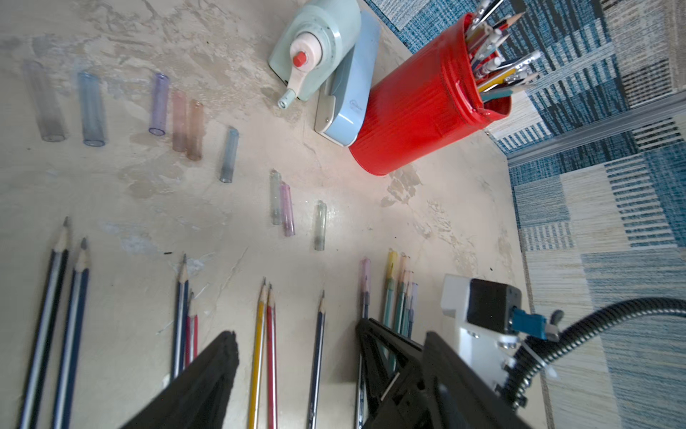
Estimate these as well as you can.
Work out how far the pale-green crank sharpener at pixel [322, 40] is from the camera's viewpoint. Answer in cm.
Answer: 21.2 cm
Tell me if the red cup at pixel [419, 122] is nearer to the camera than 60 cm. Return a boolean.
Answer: true
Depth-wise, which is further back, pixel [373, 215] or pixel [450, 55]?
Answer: pixel [373, 215]
